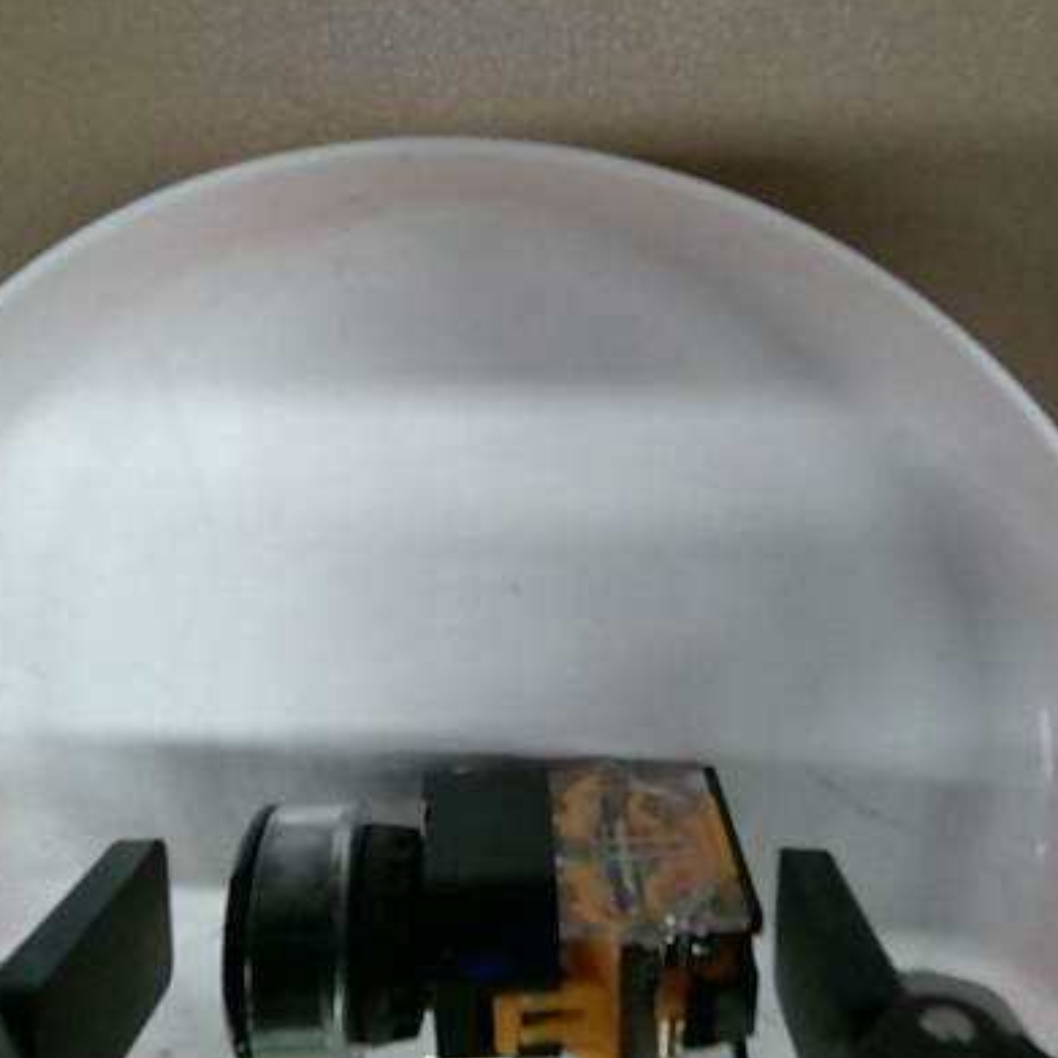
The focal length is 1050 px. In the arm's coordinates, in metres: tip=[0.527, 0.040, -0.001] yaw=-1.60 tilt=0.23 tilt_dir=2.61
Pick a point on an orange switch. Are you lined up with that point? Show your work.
Orange switch: pixel (546, 939)
Spot straight below the gripper: (482, 874)
Offset right in the image ≈ 0.014 m
Offset up in the image ≈ 0.015 m (as if seen from straight overhead; perspective puts the point's pixel below the landing spot)
Image right, in the arm's axes = (cos(yaw), sin(yaw)) = (cos(-1.60), sin(-1.60)) = (-0.029, -1.000)
Image up, in the arm's axes = (-sin(yaw), cos(yaw)) = (1.000, -0.029)
Move = offset right × image right + offset up × image up = 0.014 × (-0.029, -1.000) + 0.015 × (1.000, -0.029) = (0.015, -0.014) m
Target = tip + move = (0.527, 0.040) + (0.015, -0.014) = (0.542, 0.026) m
Length of the move = √(0.015² + (-0.014)²) = 0.021 m
Lined up (within 0.02 m)? 0.021 ≥ 0.02, so no
